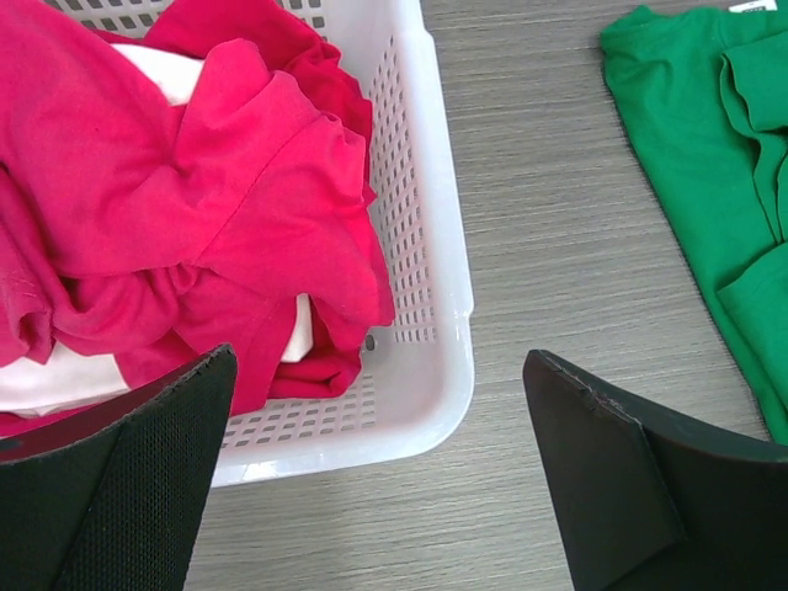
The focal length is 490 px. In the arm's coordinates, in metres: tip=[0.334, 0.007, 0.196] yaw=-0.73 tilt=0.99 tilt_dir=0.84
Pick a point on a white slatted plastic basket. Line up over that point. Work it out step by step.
White slatted plastic basket: pixel (409, 400)
Going straight down, the gripper lands at: (386, 355)
Error right in the picture: about 0.012 m
Error up in the picture: about -0.023 m
Picture right, in the arm's axes = (cos(yaw), sin(yaw)) = (cos(-0.73), sin(-0.73)) = (0.745, -0.667)
Picture up, in the arm's axes = (-sin(yaw), cos(yaw)) = (0.667, 0.745)
Move = error right * picture right + error up * picture up = 0.012 * (0.745, -0.667) + (-0.023) * (0.667, 0.745) = (-0.006, -0.025) m
Goal = tip + move = (0.334, 0.007) + (-0.006, -0.025) = (0.328, -0.018) m
Length of the move = sqrt((-0.006)^2 + (-0.025)^2) = 0.026 m
Lined up before moving (within 0.02 m)? 0.026 >= 0.02, so no
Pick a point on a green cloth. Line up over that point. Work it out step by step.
Green cloth: pixel (696, 79)
Going straight down, the gripper lands at: (386, 355)
Error right in the picture: about 0.217 m
Error up in the picture: about 0.191 m
Picture right, in the arm's axes = (cos(yaw), sin(yaw)) = (cos(-0.73), sin(-0.73)) = (0.745, -0.667)
Picture up, in the arm's axes = (-sin(yaw), cos(yaw)) = (0.667, 0.745)
Move = error right * picture right + error up * picture up = 0.217 * (0.745, -0.667) + 0.191 * (0.667, 0.745) = (0.289, -0.002) m
Goal = tip + move = (0.334, 0.007) + (0.289, -0.002) = (0.623, 0.005) m
Length of the move = sqrt(0.289^2 + (-0.002)^2) = 0.289 m
Lined up before moving (within 0.02 m)? 0.289 >= 0.02, so no
